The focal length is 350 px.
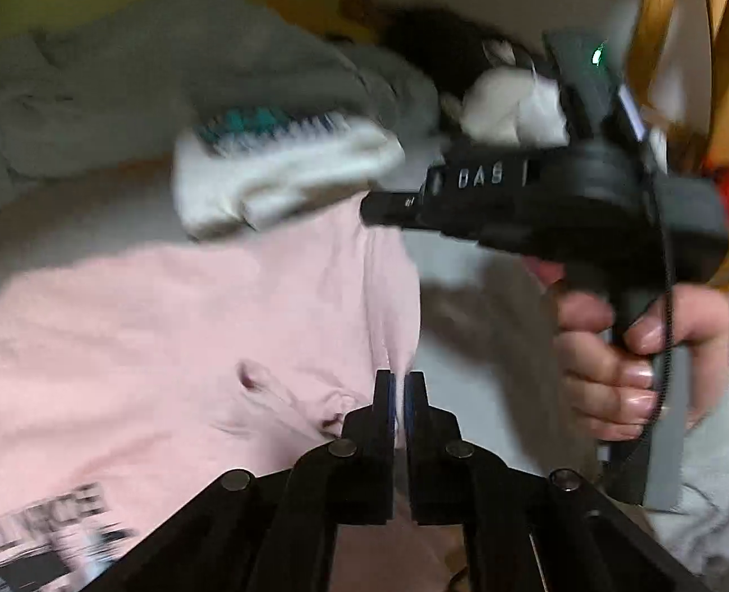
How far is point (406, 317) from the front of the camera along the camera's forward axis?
189 mm

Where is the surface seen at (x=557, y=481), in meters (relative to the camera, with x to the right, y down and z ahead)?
(0.043, 0.043, 0.061)

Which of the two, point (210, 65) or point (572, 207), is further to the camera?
point (210, 65)

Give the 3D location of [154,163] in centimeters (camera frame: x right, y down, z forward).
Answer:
(-29.1, -17.7, 38.3)

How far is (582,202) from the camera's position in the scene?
0.327 feet

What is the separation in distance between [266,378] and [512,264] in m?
0.24

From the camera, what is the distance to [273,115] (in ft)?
0.94

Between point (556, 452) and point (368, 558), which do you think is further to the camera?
point (556, 452)

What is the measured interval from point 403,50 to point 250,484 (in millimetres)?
822

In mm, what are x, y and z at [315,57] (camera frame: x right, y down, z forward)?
(-94, -407, 485)

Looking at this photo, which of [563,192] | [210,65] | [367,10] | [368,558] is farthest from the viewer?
[367,10]

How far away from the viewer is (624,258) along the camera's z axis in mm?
105

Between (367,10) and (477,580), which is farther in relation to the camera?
(367,10)

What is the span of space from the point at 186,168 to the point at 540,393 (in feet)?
1.18

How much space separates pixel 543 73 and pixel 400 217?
518mm

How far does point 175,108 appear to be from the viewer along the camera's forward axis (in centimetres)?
39.6

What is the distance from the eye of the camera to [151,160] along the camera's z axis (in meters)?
0.39

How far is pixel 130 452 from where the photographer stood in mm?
137

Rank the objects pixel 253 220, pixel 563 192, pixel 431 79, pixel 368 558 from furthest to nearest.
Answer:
1. pixel 431 79
2. pixel 253 220
3. pixel 368 558
4. pixel 563 192

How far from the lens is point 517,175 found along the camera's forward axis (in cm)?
11.5

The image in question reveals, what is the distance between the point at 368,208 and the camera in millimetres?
213

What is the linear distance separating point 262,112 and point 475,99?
359 millimetres

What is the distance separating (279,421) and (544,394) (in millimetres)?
180
